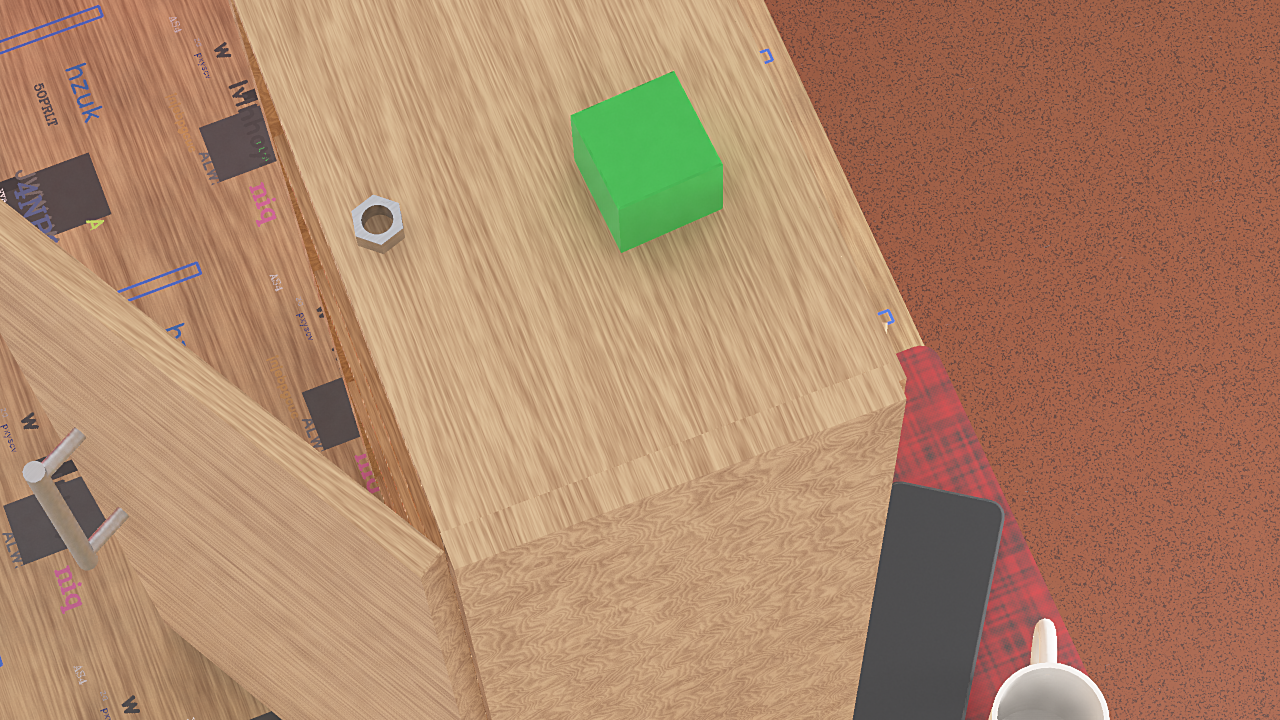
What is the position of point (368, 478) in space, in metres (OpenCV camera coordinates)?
(-0.166, 0.072, 1.986)

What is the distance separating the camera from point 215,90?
6.823 feet

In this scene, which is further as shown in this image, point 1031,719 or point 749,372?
point 1031,719

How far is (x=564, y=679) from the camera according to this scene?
1461 mm

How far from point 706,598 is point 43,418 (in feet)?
2.302

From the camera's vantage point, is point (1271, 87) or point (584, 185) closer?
point (584, 185)

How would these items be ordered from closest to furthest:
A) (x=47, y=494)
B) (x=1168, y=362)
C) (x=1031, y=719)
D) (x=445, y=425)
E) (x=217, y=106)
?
(x=445, y=425)
(x=47, y=494)
(x=1031, y=719)
(x=217, y=106)
(x=1168, y=362)

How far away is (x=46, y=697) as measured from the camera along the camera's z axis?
1941mm

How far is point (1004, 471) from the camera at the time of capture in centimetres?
289.2

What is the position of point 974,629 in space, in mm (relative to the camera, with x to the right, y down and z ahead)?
(199, 161, 1936)

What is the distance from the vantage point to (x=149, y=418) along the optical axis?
1400mm

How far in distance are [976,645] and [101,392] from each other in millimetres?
682

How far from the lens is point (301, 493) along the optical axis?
1290mm

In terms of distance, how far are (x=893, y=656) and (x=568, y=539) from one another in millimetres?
686

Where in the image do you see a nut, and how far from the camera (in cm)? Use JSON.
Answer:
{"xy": [372, 210], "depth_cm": 130.5}

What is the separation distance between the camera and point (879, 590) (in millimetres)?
1945

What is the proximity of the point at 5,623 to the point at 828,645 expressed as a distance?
602 mm

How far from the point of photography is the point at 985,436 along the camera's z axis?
290.4 cm
